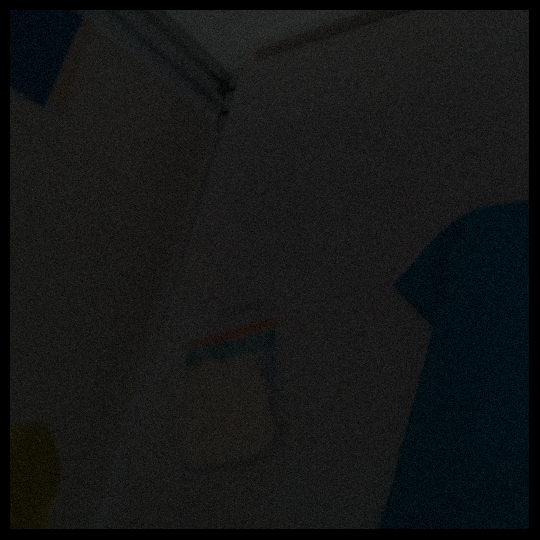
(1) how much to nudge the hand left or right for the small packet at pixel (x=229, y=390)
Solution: 53 mm to the left.
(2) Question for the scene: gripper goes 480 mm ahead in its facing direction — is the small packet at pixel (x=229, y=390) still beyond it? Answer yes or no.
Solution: No.
